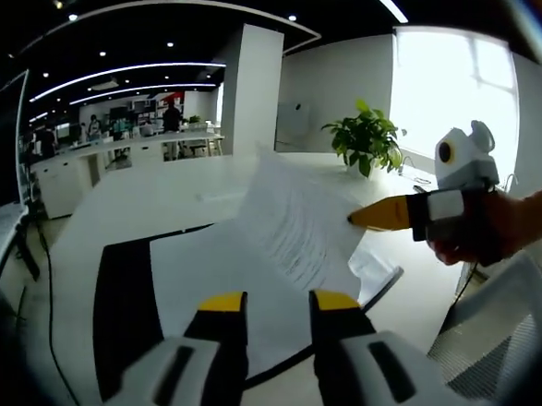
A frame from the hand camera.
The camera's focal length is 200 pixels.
Input: What depth does the camera see point 281,38 at? (in m)
Output: 2.33 m.
Input: Give me the range from the camera to point 421,104. (in m)
Output: 1.60 m.
Input: Measured from the camera, is point 328,86 farther than point 211,59?
Output: Nope.
Input: Tell me which of point 327,86 and point 236,161 sits nearer to the lens.
Output: Point 236,161.
Input: What is the distance between the camera and point 343,182? (in m)
Output: 0.77 m.
Input: Give me the direct distance from point 281,38 to point 211,59. (in m)
Output: 2.66 m.
